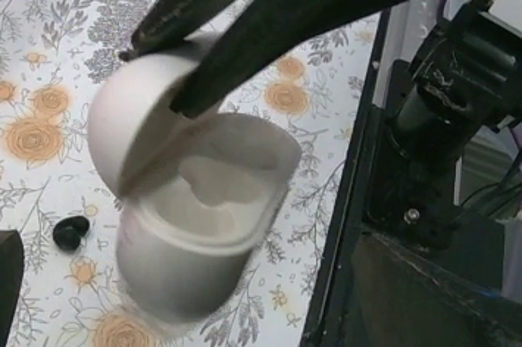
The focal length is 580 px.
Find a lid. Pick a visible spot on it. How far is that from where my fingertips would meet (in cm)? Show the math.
Where the fingertips would meet: pixel (189, 245), depth ≈ 14.9 cm
Lid: pixel (133, 119), depth ≈ 9.4 cm
Forward = object depth − fingertip depth = 9.4 − 14.9 = -5.5 cm
Right of the fingertips ≈ -0.9 cm
Down from the fingertips ≈ -2.7 cm
Distance = √(forward² + right² + down²) = √((-5.5)² + (-0.9)² + (-2.7)²) = 6.2 cm
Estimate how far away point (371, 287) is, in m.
0.135
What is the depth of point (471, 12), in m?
0.374
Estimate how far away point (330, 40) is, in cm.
57.0
